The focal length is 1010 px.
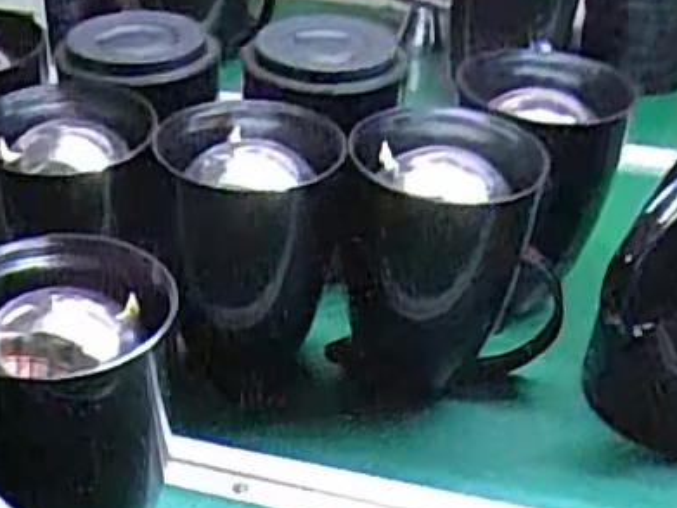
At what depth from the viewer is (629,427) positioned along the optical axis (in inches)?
29.86

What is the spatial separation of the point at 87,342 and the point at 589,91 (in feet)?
1.584

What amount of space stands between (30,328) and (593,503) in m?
0.436

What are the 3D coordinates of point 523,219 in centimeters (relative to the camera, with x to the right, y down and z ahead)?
(12.3, -2.3, 70.0)

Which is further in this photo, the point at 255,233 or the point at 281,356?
the point at 281,356

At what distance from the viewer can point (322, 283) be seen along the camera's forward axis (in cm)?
74.2

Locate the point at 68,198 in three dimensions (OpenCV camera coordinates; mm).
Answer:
(-185, -38, 684)

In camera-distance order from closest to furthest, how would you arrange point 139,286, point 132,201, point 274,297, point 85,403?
point 85,403, point 139,286, point 132,201, point 274,297

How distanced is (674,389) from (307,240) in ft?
0.923

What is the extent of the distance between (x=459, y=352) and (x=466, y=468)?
8.9 cm

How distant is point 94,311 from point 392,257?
0.254 m

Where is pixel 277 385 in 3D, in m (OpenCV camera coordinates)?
(-0.048, 0.105, 0.805)

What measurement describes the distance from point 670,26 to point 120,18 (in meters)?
0.721

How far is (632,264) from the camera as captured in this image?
687 millimetres

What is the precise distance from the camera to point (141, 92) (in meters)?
0.757

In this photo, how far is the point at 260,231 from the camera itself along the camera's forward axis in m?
0.695

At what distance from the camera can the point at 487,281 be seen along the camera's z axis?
0.743 m

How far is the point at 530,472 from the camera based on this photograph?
760 mm

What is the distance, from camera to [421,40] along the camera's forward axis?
4.338 feet

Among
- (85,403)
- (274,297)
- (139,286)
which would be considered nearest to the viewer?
(85,403)

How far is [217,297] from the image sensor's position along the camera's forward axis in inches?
29.17

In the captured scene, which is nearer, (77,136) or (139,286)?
(139,286)
